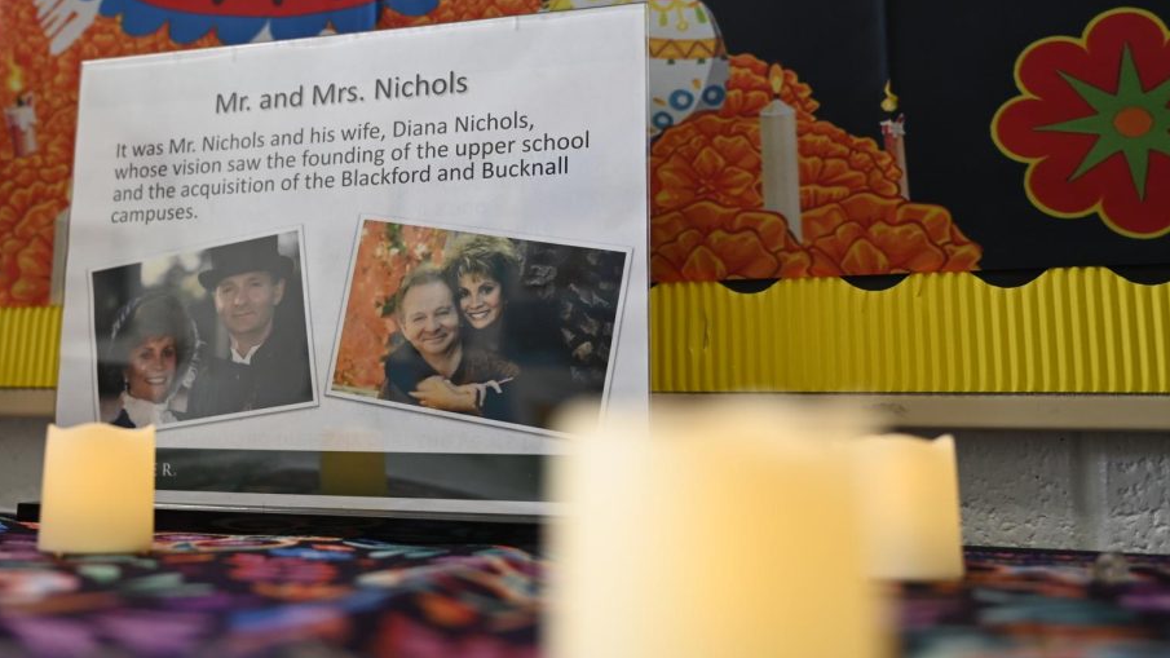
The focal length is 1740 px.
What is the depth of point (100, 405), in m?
0.907
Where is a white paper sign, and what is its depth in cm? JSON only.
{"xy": [366, 238], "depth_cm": 88.2}
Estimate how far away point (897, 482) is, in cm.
62.9
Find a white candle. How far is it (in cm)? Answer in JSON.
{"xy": [912, 507], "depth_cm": 62.4}
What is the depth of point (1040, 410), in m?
0.877
